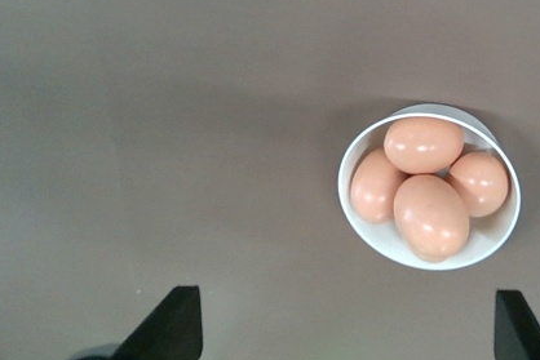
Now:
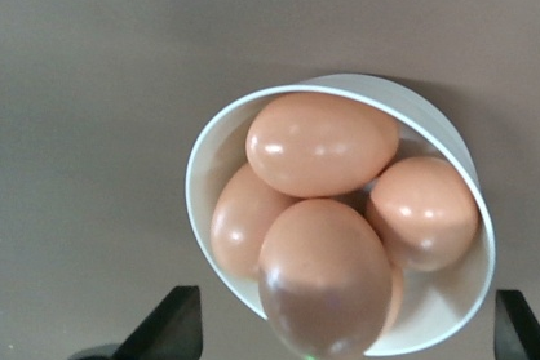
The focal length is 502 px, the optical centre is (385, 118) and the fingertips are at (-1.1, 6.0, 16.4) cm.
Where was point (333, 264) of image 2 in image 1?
[439, 207]
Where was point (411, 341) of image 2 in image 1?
[465, 259]
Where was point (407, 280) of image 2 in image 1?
[469, 222]
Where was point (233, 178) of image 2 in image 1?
[361, 165]
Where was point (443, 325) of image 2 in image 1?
[485, 249]
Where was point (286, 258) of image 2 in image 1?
[413, 204]
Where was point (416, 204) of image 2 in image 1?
[477, 177]
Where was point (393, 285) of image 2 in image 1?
[466, 222]
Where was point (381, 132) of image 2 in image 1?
[456, 138]
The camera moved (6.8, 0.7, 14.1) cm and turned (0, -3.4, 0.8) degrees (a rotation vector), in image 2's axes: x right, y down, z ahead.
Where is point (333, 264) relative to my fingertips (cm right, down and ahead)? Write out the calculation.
Same point in image 1: (439, 207)
Lens distortion: small
Corrected for the turn = (439, 207) rotated by (0, 3.4, -0.8) degrees = (471, 207)
Disparity in x = 471 - 333 = 138 px
Pixels from centre = 471 - 385 = 86 px
Depth = (focal length * move right - pixels from centre * move ahead) / disparity = (502 * 6.8 - 86 * 14.1) / 138 = (3413.6 - 1212.6) / 138 = 2201 / 138 = 15.9 cm
Right of the camera = (x - centre x) * depth / focal length = (333 - 385) * 15.9 / 502 = -1.6 cm
Down from the camera = (y - centre y) * depth / focal length = (264 - 118) * 15.9 / 502 = 4.6 cm
From the fingertips = (right, down, depth) - fingertips = (-1.6, 4.6, 15.9) - (-1.1, 6.0, 16.4) = (-0.5, -1.4, -0.5) cm
Between the fingers? maybe
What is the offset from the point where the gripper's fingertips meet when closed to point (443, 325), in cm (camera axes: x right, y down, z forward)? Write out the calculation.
Same point in image 1: (485, 249)
Lens distortion: small
Corrected for the turn = (485, 249) rotated by (0, 3.4, -0.8) degrees = (518, 249)
Disparity in y = 249 - 325 = -76 px
Pixels from centre = 249 - 118 = 131 px
Depth = (focal length * move down - pixels from centre * move ahead) / disparity = (502 * 0.7 - 131 * 14.1) / (-76) = (351.4 - 1847.1) / (-76) = -1495.7 / (-76) = 19.7 cm
Right of the camera = (x - centre x) * depth / focal length = (443 - 385) * 19.7 / 502 = 2.3 cm
Down from the camera = (y - centre y) * depth / focal length = (325 - 118) * 19.7 / 502 = 8.1 cm
From the fingertips = (right, down, depth) - fingertips = (2.3, 8.1, 19.7) - (-1.1, 6.0, 16.4) = (3.4, 2.1, 3.3) cm
Between the fingers? no
